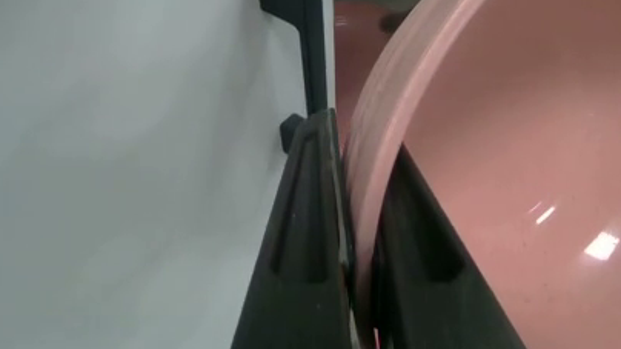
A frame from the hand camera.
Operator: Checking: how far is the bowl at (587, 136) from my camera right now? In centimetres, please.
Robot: 14.2
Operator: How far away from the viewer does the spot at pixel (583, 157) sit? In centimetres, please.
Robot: 14.4
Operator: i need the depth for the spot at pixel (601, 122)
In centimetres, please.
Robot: 14.2
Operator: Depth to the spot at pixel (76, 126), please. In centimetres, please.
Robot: 13.0
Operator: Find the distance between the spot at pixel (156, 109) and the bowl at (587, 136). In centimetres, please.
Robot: 12.6
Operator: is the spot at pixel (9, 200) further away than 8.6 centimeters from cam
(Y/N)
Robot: Y
